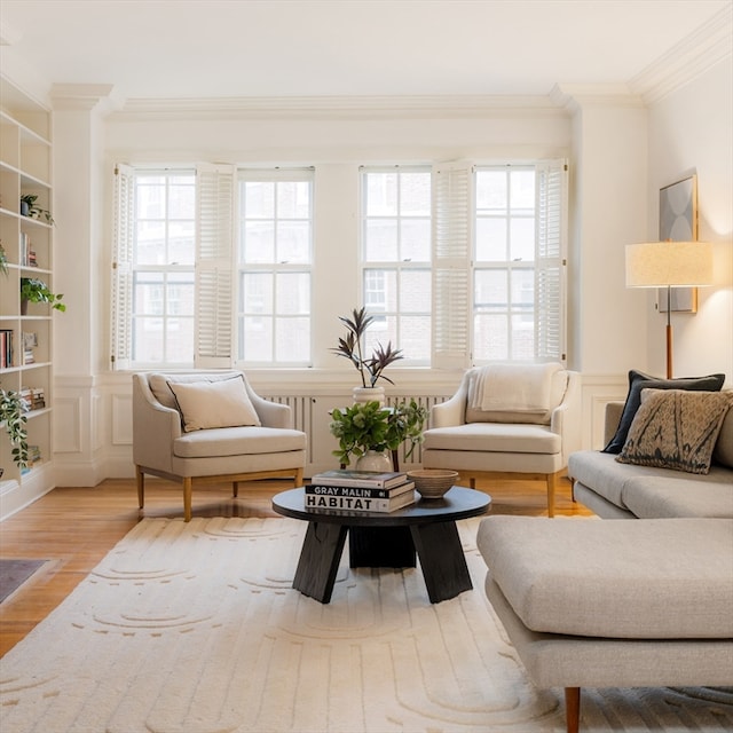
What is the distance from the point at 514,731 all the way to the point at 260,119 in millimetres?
4875

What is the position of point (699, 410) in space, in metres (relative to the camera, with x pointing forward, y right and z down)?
(3.79, 1.48, 0.20)

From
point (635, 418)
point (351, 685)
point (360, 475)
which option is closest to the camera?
point (351, 685)

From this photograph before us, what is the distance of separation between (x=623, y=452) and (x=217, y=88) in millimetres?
3626

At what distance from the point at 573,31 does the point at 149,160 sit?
3.07 metres

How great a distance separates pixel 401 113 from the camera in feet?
19.9

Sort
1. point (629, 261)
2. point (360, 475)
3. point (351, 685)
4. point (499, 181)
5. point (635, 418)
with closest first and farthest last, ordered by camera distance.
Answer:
point (351, 685) → point (360, 475) → point (635, 418) → point (629, 261) → point (499, 181)

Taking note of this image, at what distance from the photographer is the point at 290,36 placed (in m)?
4.76

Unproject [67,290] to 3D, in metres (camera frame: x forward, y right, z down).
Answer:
(5.78, -2.03, -0.52)

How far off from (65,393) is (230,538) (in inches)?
83.1

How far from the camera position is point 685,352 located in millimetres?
5172

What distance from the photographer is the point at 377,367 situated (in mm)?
5797

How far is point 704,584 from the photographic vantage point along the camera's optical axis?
212 centimetres

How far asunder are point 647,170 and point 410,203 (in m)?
1.65

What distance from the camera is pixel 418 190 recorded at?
6.19 metres

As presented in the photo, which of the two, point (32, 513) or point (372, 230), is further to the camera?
point (372, 230)

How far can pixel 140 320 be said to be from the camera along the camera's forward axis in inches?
245

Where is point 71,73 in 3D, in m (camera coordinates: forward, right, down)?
(5.45, -1.89, -1.87)

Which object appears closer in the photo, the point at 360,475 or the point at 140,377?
the point at 360,475

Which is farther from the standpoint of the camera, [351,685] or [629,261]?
[629,261]

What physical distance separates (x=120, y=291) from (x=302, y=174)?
1.55 meters

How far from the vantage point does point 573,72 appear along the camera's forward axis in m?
5.45

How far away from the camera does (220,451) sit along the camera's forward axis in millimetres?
4770
